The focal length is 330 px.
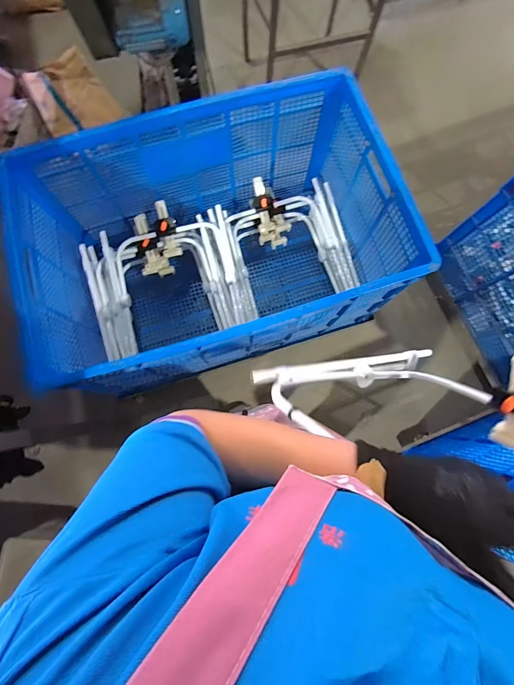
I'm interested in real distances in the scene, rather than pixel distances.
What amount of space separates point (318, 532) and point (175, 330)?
1283mm

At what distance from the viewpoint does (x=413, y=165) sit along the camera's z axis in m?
1.760

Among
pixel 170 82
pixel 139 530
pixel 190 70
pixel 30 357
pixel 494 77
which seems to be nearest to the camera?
pixel 139 530

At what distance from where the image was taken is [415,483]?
286 mm

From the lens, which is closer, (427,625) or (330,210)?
(427,625)

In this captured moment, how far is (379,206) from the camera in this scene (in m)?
1.031

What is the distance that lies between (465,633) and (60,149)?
1.277 m

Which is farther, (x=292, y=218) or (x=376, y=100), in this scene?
(x=376, y=100)

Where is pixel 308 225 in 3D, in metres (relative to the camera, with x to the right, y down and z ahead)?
(0.224, -0.519, 1.438)

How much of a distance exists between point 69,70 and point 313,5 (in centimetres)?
128.7

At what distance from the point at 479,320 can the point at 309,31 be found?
1.796 meters

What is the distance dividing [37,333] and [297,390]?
3.077 ft

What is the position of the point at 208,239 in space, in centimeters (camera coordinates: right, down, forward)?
(-18.8, -39.6, 124.6)

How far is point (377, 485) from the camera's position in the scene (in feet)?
0.931

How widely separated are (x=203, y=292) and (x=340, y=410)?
0.781 m

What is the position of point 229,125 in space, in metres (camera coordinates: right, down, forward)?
(-0.091, -0.711, 1.050)

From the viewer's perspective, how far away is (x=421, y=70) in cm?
179.7

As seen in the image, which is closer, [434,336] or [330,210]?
[330,210]

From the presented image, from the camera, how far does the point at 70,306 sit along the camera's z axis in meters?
1.073

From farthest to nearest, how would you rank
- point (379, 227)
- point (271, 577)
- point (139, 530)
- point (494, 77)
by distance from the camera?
point (494, 77) → point (379, 227) → point (139, 530) → point (271, 577)

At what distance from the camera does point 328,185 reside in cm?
130.5

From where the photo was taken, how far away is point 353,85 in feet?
3.098

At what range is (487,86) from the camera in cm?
172.2
